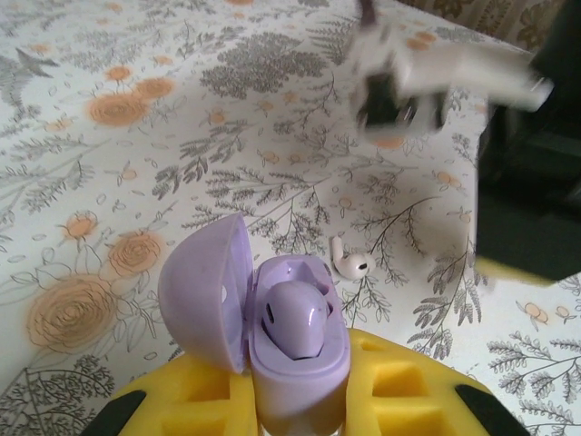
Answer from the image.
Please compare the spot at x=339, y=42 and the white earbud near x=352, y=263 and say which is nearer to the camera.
the white earbud near x=352, y=263
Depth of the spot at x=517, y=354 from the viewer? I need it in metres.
about 0.192 metres
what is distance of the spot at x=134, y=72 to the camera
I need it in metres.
about 0.318 metres
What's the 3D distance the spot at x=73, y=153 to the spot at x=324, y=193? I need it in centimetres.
about 17.7 centimetres
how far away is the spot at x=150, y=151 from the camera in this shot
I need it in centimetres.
about 25.4 centimetres
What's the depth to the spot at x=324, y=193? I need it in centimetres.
about 25.2 centimetres
